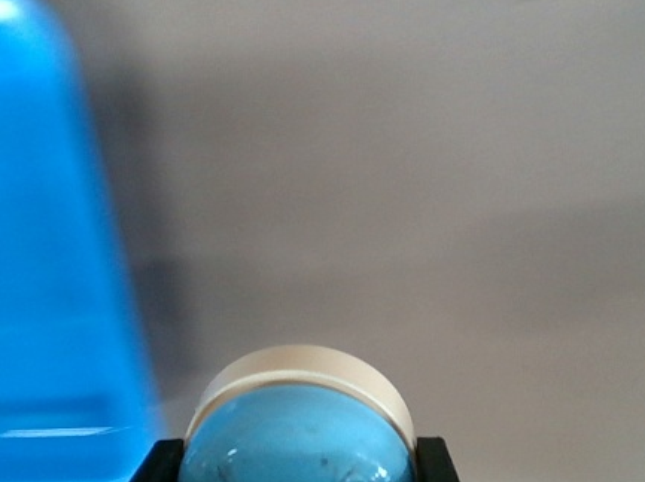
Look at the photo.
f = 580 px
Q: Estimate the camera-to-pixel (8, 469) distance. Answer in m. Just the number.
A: 0.322
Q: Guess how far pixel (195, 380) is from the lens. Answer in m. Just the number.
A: 0.313
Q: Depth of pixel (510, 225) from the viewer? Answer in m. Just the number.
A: 0.268
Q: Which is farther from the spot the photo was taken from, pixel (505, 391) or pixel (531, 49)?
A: pixel (505, 391)
